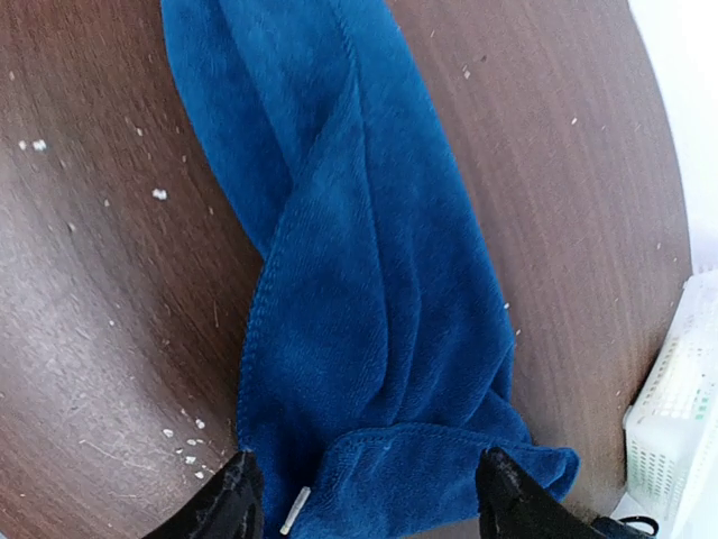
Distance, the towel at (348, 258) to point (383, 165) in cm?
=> 4.1
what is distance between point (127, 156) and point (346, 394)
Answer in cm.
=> 12.0
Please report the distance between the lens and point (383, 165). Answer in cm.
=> 14.9
